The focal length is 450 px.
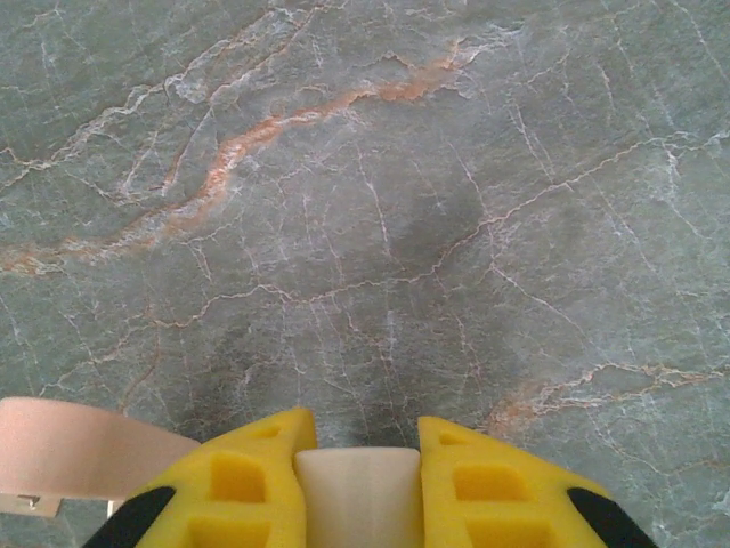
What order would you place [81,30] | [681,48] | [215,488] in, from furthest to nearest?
[81,30], [681,48], [215,488]

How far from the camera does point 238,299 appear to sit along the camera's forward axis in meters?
0.138

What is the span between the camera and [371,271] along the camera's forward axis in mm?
132

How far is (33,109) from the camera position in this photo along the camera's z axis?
0.466 feet

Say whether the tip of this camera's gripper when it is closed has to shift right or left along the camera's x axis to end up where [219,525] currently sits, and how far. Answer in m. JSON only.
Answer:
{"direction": "left", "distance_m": 0.020}

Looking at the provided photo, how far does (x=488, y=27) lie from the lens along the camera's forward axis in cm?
12.2

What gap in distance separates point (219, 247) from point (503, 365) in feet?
0.304

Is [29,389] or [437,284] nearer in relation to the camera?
[437,284]

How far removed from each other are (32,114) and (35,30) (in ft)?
0.085

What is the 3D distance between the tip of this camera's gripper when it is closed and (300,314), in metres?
0.052

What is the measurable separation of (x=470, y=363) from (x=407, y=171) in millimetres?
59

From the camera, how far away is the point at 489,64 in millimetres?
123

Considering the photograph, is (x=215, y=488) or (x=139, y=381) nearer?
(x=215, y=488)

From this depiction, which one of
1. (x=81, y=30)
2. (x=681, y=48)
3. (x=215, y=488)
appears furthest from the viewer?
(x=81, y=30)

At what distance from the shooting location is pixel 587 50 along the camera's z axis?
12.0cm

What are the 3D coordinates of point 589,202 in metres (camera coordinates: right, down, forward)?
(0.061, -0.019, 0.123)

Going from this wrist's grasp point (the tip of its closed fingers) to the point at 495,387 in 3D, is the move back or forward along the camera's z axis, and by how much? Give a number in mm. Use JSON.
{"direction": "forward", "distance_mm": 37}

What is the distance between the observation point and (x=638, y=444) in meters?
0.126

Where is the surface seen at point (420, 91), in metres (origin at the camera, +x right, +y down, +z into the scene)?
(0.014, -0.051, 0.126)

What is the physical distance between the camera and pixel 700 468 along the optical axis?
124 millimetres

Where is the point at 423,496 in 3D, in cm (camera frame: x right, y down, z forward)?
(0.8, 3.2, 6.2)

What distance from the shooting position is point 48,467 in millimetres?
76

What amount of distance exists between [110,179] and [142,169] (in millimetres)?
12

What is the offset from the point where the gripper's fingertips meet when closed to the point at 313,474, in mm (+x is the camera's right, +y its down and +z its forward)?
(-9, -4, -25)

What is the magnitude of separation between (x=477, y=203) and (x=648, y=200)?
1.81 inches

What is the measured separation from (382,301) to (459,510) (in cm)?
7.8
